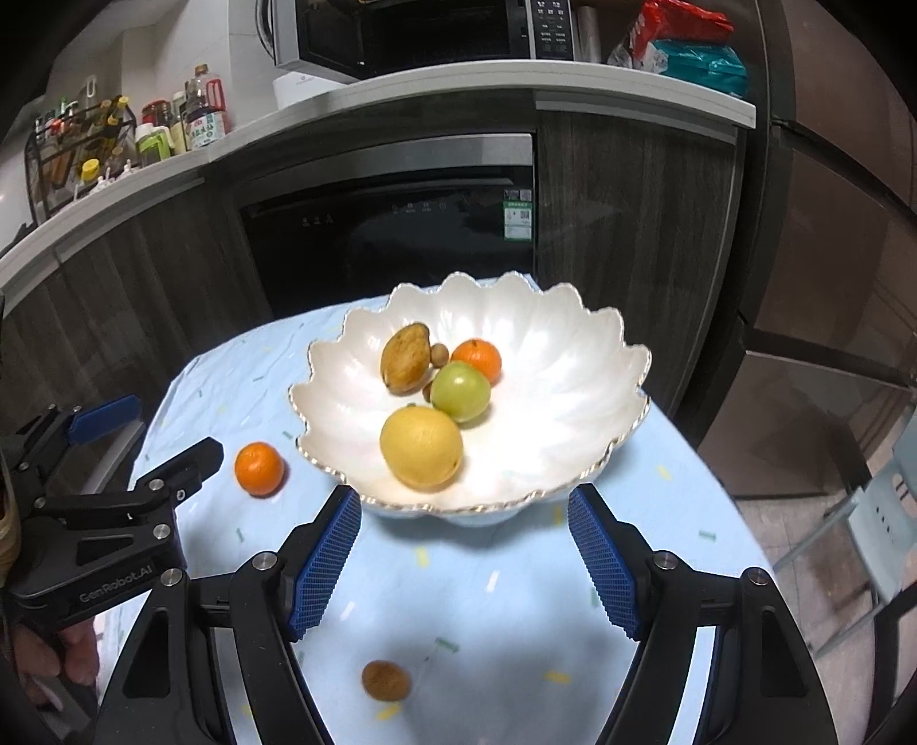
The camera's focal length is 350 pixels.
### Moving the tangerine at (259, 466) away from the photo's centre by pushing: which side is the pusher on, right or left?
right

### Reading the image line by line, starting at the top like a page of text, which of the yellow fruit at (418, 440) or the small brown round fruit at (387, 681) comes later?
the small brown round fruit

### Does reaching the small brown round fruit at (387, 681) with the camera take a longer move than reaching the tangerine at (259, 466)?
no

